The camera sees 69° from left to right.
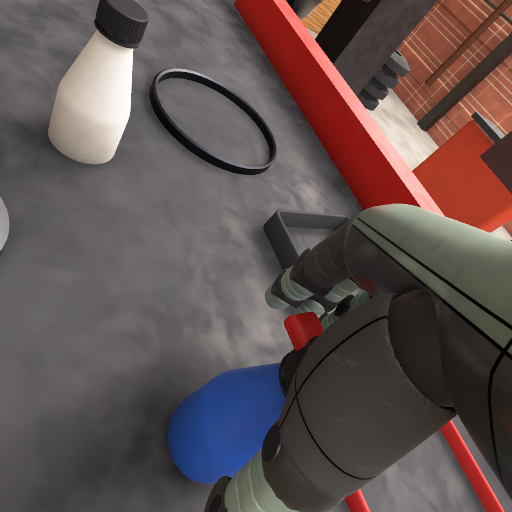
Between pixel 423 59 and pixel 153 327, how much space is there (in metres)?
6.320

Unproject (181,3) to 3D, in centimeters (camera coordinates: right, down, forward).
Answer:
(-12.5, -42.4, 61.8)

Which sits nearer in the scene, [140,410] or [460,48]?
[140,410]

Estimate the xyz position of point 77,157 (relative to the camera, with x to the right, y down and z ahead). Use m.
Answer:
(-0.142, -0.078, 0.293)

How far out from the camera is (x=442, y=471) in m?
0.330

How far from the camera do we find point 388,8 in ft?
5.833

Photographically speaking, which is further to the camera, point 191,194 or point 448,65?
point 448,65

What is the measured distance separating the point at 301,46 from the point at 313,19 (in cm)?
496.7

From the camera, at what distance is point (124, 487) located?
19.2 cm

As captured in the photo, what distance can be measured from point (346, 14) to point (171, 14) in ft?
5.463

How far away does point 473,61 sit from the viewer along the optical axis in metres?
4.815

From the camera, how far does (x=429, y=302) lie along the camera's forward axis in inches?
3.42

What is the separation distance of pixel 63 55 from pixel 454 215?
11.721 feet

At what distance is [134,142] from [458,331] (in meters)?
0.342

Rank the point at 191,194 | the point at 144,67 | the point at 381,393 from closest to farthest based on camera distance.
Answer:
1. the point at 381,393
2. the point at 191,194
3. the point at 144,67

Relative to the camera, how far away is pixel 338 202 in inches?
20.50

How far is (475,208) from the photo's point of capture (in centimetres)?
320.1

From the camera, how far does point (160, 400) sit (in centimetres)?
22.8

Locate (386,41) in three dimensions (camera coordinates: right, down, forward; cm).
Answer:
(69.0, -113.3, 194.7)

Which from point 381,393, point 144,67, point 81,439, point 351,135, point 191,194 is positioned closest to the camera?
point 381,393

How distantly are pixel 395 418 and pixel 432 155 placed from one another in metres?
3.885

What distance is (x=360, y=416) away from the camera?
8.8 centimetres

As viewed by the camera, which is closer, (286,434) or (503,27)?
(286,434)
